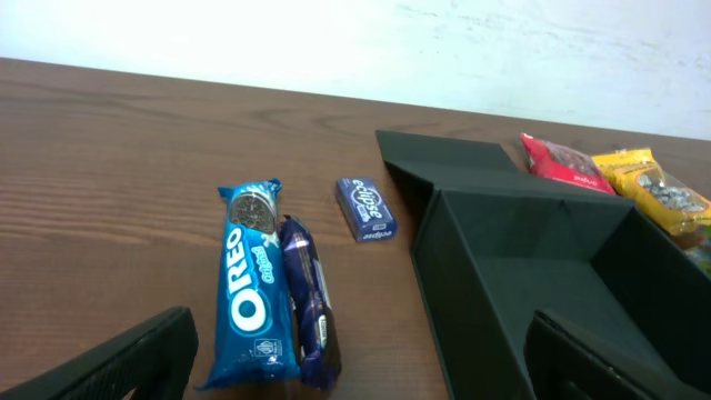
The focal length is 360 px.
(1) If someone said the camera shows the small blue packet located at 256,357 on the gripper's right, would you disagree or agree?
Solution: Disagree.
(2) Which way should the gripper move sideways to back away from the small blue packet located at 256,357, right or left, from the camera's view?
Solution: Right.
